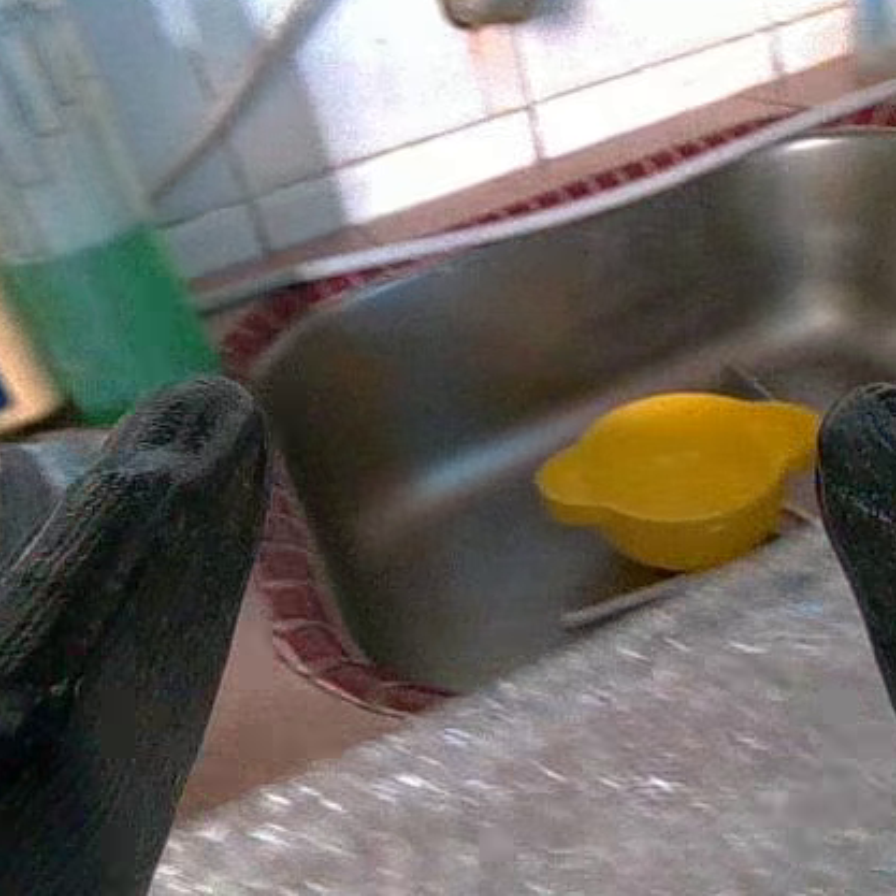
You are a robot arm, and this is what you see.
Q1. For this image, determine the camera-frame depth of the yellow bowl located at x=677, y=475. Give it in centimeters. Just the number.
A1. 42.5

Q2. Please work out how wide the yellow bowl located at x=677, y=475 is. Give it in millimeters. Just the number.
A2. 114

